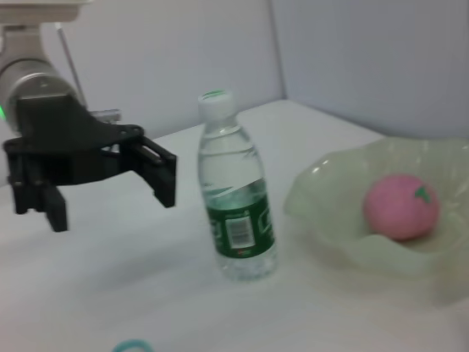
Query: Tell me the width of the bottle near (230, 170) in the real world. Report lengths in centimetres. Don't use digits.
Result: six centimetres
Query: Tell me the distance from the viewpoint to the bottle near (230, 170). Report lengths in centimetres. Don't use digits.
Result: forty-four centimetres
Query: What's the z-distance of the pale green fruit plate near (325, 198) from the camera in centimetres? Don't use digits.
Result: fifty-four centimetres
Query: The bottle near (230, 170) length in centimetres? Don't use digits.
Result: eighteen centimetres
